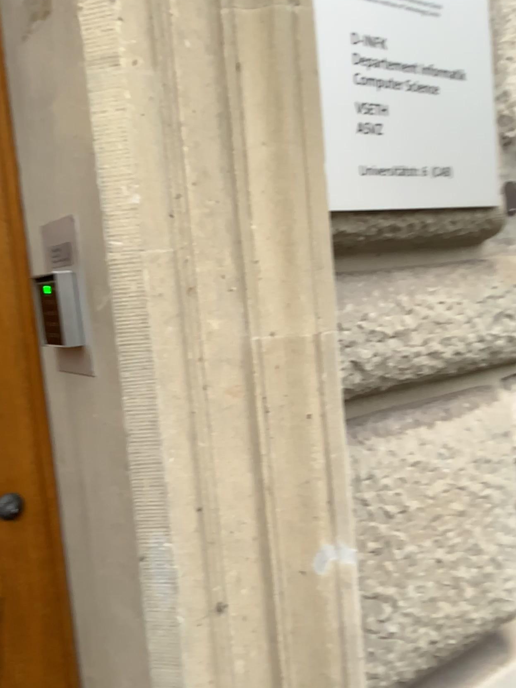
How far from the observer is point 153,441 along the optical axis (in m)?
0.79

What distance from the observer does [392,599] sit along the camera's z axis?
1.06 m

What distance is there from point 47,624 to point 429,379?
0.78 m

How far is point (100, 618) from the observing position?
99 cm

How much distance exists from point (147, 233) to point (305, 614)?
0.54 m

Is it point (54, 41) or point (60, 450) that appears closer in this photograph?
point (54, 41)

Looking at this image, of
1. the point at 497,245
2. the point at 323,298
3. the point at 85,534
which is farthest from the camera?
the point at 497,245

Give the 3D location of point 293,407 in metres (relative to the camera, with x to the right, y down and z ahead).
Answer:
(0.05, 0.08, 0.85)

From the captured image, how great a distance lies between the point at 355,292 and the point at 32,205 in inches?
19.6

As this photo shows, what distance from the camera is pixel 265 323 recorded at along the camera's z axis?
2.75 feet

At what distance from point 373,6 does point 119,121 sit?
0.47 m

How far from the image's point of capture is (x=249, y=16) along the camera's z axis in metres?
0.79

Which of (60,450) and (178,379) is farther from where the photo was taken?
(60,450)

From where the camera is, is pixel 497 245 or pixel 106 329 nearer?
pixel 106 329

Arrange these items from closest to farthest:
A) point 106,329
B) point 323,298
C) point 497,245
point 106,329 < point 323,298 < point 497,245

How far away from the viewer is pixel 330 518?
2.85 feet

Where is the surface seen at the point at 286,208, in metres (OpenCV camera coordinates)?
(0.04, -0.17, 0.82)

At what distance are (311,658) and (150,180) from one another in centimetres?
66

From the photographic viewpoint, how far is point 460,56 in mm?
1087

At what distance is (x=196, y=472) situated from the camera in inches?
32.2

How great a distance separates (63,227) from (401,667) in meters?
0.86

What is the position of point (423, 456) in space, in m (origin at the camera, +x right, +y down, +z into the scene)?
(0.28, 0.19, 1.09)

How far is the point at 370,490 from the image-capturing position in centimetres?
103
